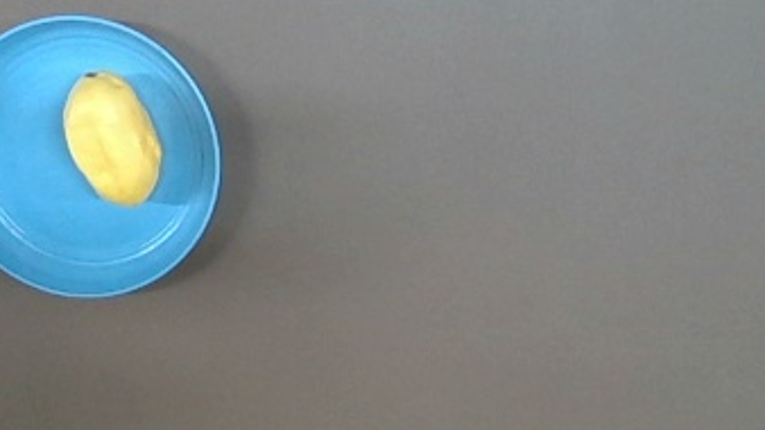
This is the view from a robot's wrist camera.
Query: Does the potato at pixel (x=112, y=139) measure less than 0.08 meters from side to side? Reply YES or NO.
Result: YES
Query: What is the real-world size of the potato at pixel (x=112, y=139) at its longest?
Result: 0.090 meters
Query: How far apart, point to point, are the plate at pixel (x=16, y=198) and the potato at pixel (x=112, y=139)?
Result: 0.120 meters
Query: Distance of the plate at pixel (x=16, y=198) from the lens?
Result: 0.629 meters
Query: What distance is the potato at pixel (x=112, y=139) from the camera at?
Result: 0.551 meters
